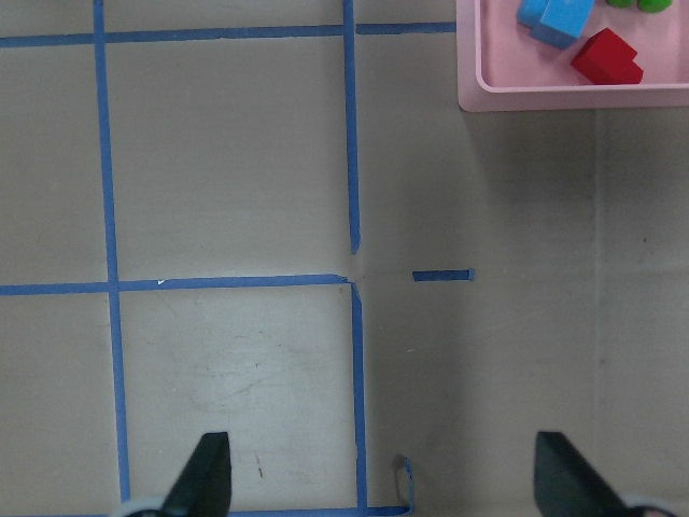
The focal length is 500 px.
Input: How far in front of the end effector tip, along its axis, is the red block at pixel (x=604, y=59)?
Output: 31.5 cm.
Input: How far in front of the end effector tip, along its axis, is the blue block at pixel (x=563, y=21)?
Output: 31.4 cm.
Input: Give the horizontal offset in the image from the fingertips to the red block at pixel (x=604, y=59).
Output: 21.7 cm to the right.
Input: State whether the blue block at pixel (x=563, y=21) appears left or right of the gripper.
Output: Right.
